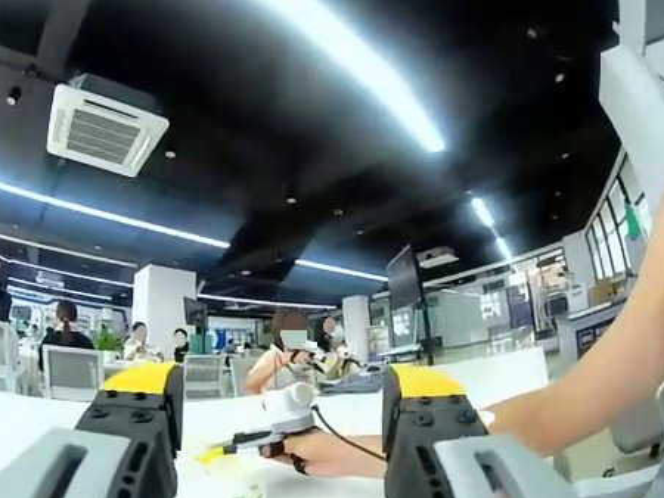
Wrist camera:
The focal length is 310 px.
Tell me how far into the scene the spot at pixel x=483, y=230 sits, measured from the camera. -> 5.35m
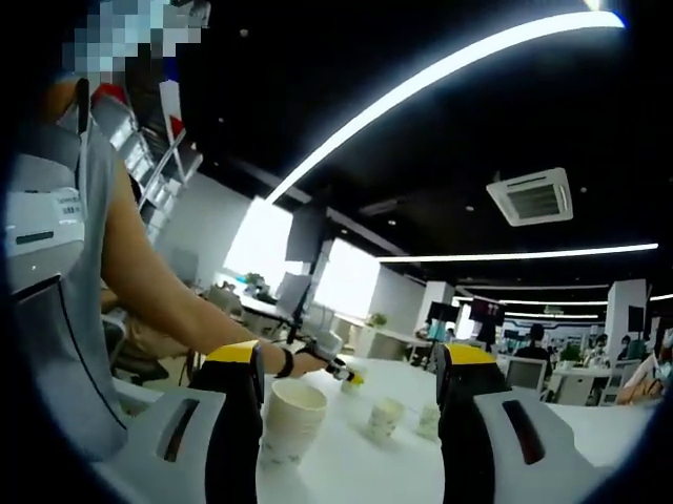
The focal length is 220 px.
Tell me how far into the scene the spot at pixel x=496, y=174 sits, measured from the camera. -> 1.95m
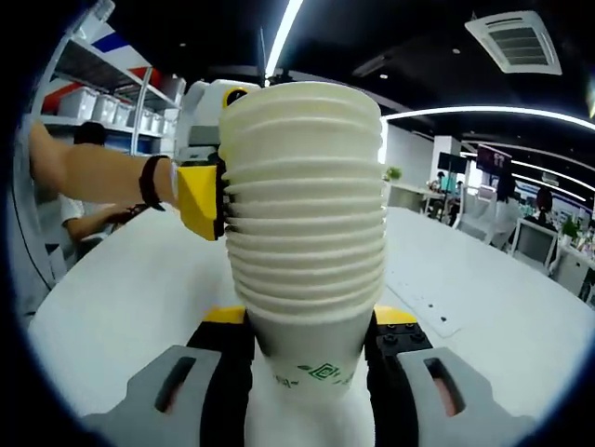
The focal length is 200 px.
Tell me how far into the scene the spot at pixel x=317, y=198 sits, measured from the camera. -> 0.06m
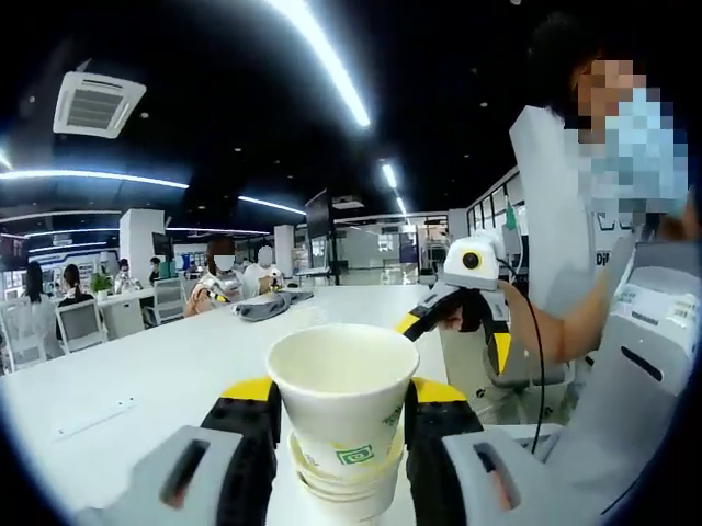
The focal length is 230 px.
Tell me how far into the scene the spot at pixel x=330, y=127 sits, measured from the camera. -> 2.57m
